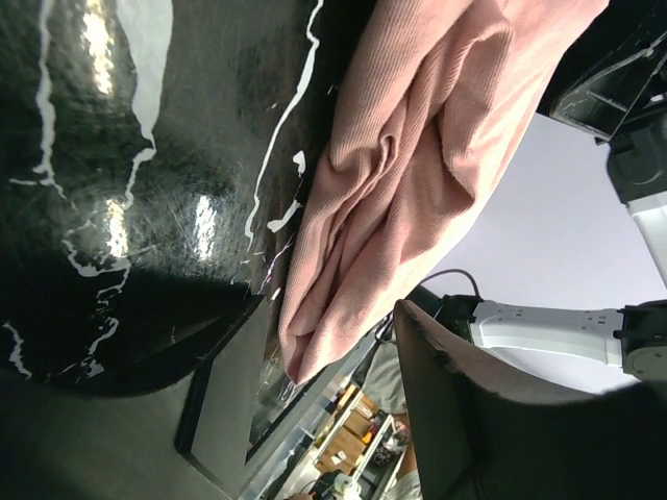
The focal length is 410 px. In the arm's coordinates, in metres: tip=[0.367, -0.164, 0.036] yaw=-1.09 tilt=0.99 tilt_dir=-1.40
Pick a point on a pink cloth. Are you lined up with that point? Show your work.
Pink cloth: pixel (448, 77)
Where the gripper would land, going straight down: (275, 269)
Offset right in the image ≈ 0.053 m
Offset up in the image ≈ 0.066 m
Image right, in the arm's axes = (cos(yaw), sin(yaw)) = (cos(-1.09), sin(-1.09)) = (0.462, -0.887)
Image up, in the arm's axes = (-sin(yaw), cos(yaw)) = (0.887, 0.462)
Move = offset right * image right + offset up * image up = 0.053 * (0.462, -0.887) + 0.066 * (0.887, 0.462) = (0.083, -0.017) m
New position = tip + move = (0.367, -0.164) + (0.083, -0.017) = (0.450, -0.181) m
Distance to move = sqrt(0.083^2 + (-0.017)^2) = 0.085 m
Lined up (within 0.02 m)? 0.085 >= 0.02, so no
